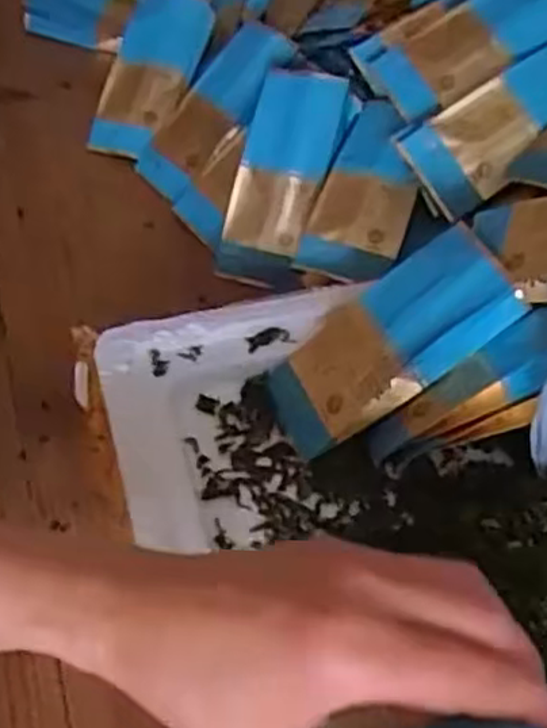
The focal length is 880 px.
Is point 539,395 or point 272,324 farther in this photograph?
point 272,324

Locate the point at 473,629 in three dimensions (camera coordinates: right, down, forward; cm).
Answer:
(6.1, 8.1, 26.0)

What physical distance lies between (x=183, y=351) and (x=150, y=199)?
0.596ft

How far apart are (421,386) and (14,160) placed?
1.197ft

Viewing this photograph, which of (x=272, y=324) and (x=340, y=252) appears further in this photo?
(x=340, y=252)

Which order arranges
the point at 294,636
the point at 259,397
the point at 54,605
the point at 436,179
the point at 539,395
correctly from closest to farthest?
1. the point at 294,636
2. the point at 54,605
3. the point at 539,395
4. the point at 259,397
5. the point at 436,179

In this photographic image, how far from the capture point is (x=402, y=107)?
1.762 ft

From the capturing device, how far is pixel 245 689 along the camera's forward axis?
10.16 inches

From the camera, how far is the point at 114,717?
1.120ft

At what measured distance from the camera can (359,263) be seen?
500 mm

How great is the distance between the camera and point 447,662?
0.817ft

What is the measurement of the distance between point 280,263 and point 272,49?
0.150 m

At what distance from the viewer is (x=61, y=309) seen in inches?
20.43

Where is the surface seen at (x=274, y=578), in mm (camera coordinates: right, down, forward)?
(0, 68, 273)

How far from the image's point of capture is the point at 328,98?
1.750 ft

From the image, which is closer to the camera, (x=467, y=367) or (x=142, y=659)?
(x=142, y=659)

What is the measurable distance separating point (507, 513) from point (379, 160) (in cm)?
23.1

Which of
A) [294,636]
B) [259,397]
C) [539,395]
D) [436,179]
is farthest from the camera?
[436,179]

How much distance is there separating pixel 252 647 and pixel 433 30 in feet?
1.331

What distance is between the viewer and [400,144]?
49.3 centimetres

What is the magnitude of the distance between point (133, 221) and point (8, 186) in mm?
104

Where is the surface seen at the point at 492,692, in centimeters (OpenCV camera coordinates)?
(6.4, 9.6, 24.9)

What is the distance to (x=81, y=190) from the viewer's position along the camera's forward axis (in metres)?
0.601
